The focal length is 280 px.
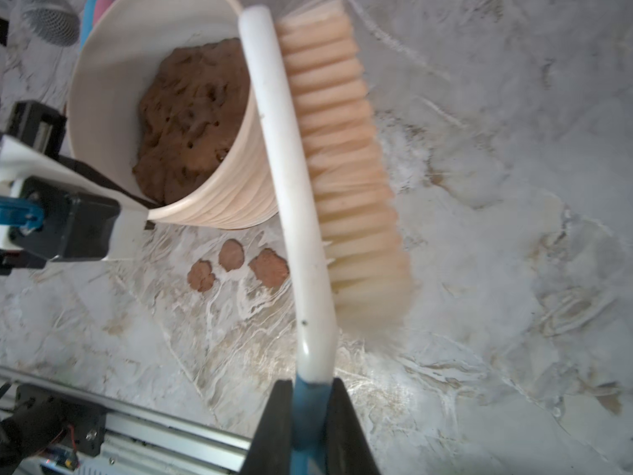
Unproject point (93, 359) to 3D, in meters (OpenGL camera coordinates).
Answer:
(-0.369, -0.188, -0.459)

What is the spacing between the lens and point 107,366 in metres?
0.45

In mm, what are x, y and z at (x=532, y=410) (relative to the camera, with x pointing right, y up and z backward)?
(222, -166, -298)

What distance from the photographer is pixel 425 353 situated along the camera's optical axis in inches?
12.88

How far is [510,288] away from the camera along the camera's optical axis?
0.31 metres

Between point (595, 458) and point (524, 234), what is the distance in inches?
8.26

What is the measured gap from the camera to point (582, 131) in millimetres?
299

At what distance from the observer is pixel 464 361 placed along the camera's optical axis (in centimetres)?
31.6

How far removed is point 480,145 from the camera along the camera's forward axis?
32.3cm

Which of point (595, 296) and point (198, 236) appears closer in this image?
point (595, 296)

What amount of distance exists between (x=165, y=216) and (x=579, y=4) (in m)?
0.47

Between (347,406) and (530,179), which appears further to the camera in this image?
(530,179)

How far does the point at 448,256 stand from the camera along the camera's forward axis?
12.83 inches

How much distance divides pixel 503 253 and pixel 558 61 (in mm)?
202

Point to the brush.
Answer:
(295,158)

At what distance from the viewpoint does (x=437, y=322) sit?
325mm

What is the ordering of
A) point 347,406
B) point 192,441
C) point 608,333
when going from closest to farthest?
point 347,406
point 608,333
point 192,441

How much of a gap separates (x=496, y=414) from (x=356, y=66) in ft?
1.20
